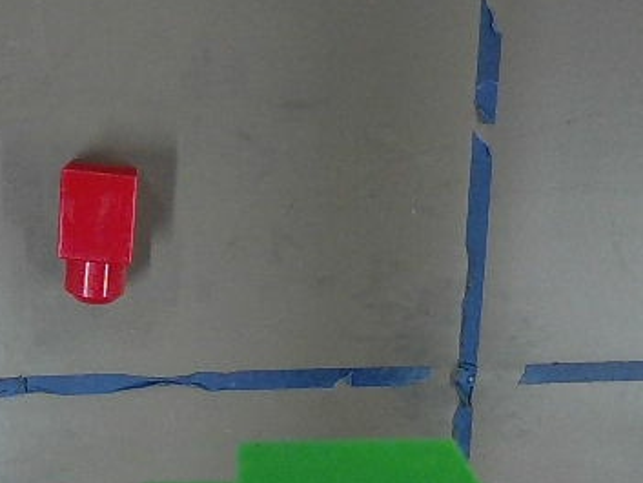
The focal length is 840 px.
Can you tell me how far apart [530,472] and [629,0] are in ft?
0.746

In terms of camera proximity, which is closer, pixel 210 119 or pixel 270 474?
pixel 270 474

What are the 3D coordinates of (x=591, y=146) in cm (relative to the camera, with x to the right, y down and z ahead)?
(12.2, -4.3, 40.6)

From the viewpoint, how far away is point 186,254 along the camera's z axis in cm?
38.1

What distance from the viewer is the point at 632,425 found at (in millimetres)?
438

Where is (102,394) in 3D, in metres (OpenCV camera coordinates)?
(-0.103, 0.072, 0.387)

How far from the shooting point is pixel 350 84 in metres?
0.381

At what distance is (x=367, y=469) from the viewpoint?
0.440 ft

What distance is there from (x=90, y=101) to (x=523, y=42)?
0.630 ft

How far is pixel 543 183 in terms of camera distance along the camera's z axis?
1.329 feet

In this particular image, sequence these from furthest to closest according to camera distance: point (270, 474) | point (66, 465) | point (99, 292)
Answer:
point (66, 465) → point (99, 292) → point (270, 474)

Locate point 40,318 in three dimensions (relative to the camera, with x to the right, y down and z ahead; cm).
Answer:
(-12.8, 3.5, 37.5)

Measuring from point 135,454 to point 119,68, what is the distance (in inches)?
7.11

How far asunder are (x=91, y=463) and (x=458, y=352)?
185 mm

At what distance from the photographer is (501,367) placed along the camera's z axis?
41.9 cm

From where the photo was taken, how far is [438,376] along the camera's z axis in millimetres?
414

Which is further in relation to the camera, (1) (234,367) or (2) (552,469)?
(2) (552,469)

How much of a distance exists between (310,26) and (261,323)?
134mm

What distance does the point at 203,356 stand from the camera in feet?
1.285

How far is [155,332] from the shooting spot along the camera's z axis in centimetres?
38.6

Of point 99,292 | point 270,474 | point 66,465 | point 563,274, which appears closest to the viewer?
point 270,474

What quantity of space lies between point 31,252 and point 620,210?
0.273 m

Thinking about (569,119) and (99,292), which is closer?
(99,292)
